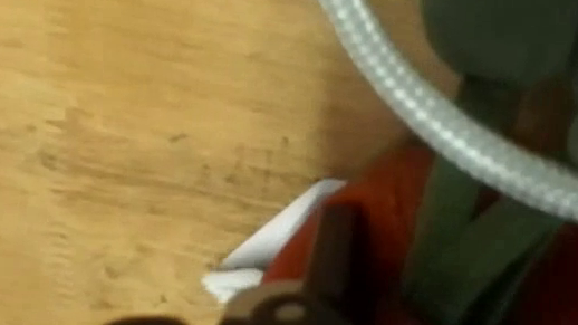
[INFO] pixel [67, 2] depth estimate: 0.194 meters
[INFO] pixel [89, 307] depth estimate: 0.232 meters
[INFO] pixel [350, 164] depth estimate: 0.188 meters
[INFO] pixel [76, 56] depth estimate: 0.200 meters
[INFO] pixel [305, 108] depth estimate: 0.185 meters
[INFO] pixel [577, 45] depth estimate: 0.135 meters
